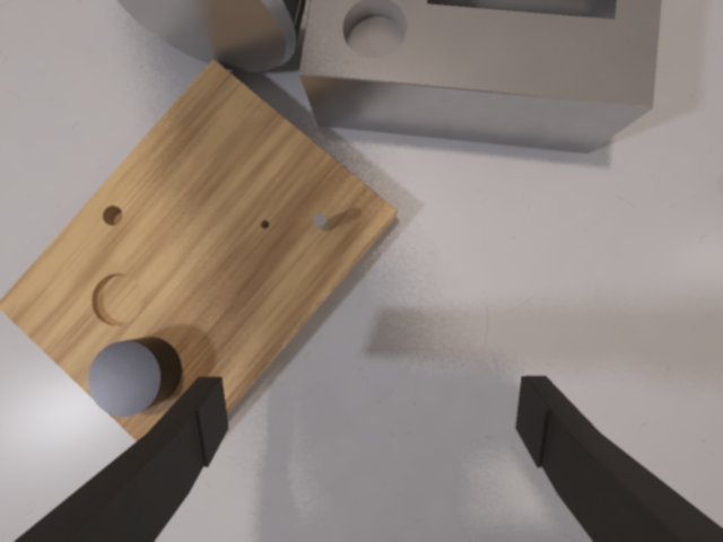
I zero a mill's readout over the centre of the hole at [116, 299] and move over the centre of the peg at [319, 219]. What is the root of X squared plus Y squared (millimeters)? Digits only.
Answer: 112
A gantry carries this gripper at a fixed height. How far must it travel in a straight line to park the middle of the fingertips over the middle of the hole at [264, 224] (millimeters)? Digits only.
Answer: 93
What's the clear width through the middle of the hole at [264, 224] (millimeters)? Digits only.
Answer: 4
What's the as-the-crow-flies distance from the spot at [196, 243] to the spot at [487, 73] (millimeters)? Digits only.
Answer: 156
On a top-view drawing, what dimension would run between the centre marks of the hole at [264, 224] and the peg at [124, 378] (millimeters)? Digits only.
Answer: 93
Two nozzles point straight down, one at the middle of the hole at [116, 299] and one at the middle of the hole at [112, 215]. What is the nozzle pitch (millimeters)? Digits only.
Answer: 44
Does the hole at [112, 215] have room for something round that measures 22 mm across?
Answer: no
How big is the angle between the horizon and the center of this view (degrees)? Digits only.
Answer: 85
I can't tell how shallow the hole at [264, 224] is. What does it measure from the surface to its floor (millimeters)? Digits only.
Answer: 5
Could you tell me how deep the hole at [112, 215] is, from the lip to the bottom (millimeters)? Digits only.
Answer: 8
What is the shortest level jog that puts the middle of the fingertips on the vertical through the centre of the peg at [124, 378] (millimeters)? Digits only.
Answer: 112
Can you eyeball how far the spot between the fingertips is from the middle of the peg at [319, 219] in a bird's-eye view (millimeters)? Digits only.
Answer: 78
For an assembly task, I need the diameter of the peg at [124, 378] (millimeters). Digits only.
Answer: 34
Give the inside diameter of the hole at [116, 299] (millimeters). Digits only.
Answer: 27
